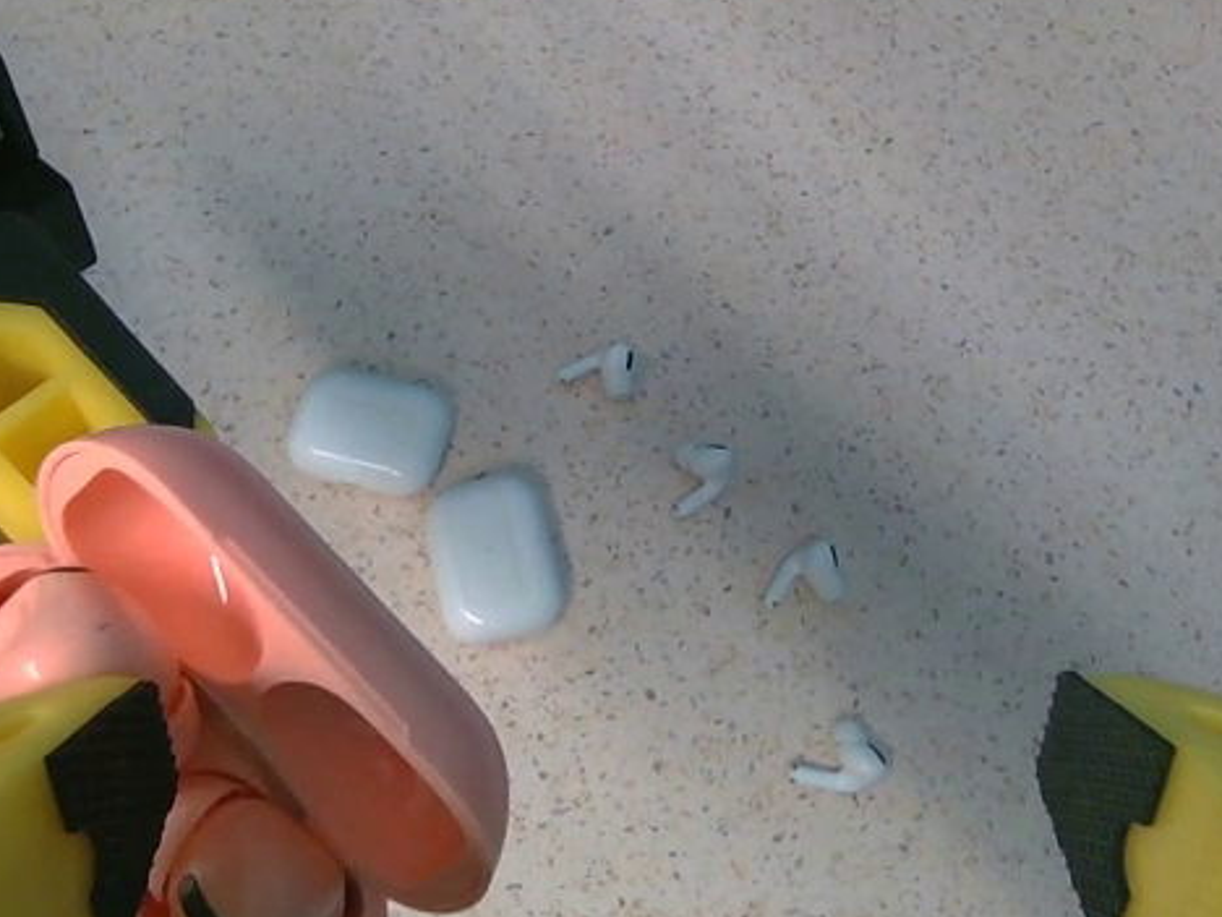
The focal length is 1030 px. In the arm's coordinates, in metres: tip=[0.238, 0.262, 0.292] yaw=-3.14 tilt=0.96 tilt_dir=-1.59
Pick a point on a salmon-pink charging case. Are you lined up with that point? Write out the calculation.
Salmon-pink charging case: at (319, 704)
Spot straight below the gripper: (574, 852)
Offset right in the picture ≈ -0.027 m
Offset up in the picture ≈ 0.002 m
Picture right, in the arm's axes = (cos(yaw), sin(yaw)) = (cos(-3.14), sin(-3.14)) = (-1.000, -0.002)
Picture up, in the arm's axes = (-sin(yaw), cos(yaw)) = (0.002, -1.000)
Move = offset right · picture right + offset up · picture up = -0.027 · (-1.000, -0.002) + 0.002 · (0.002, -1.000) = (0.027, -0.002) m
Target = tip + move = (0.238, 0.262) + (0.027, -0.002) = (0.265, 0.260) m
Length of the move = √(0.027² + (-0.002)²) = 0.027 m
Lined up (within 0.02 m)? 0.027 ≥ 0.02, so no
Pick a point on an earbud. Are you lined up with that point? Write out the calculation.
Earbud: at (813, 560)
Spot straight below the gripper: (574, 852)
Offset right in the picture ≈ 0.087 m
Offset up in the picture ≈ 0.097 m
Picture right, in the arm's axes = (cos(yaw), sin(yaw)) = (cos(-3.14), sin(-3.14)) = (-1.000, -0.002)
Picture up, in the arm's axes = (-sin(yaw), cos(yaw)) = (0.002, -1.000)
Move = offset right · picture right + offset up · picture up = 0.087 · (-1.000, -0.002) + 0.097 · (0.002, -1.000) = (-0.087, -0.097) m
Target = tip + move = (0.238, 0.262) + (-0.087, -0.097) = (0.151, 0.165) m
Length of the move = √((-0.087)² + (-0.097)²) = 0.130 m
Lined up (within 0.02 m)? 0.130 ≥ 0.02, so no
